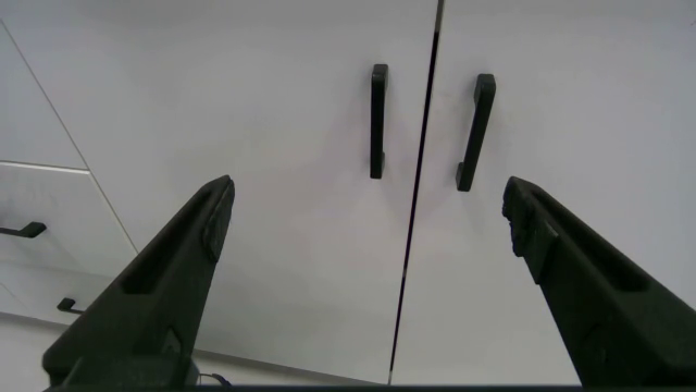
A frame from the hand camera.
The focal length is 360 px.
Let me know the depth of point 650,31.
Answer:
about 24.8 cm
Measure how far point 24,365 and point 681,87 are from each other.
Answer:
about 114.3 cm
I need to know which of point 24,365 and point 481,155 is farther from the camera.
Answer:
point 24,365
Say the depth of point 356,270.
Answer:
about 48.6 cm
